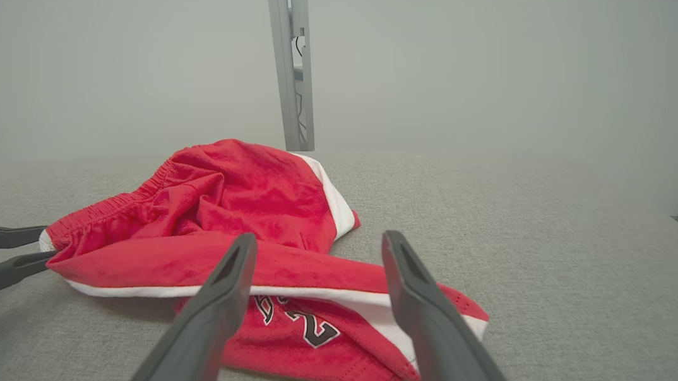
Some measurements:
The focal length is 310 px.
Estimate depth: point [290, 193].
0.268 metres, roughly.
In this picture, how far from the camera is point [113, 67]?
Looks like 0.651 metres.
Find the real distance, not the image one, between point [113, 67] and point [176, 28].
They're about 0.175 metres apart.
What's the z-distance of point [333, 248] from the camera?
Around 0.242 metres.
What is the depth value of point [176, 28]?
It's roughly 0.620 metres from the lens.
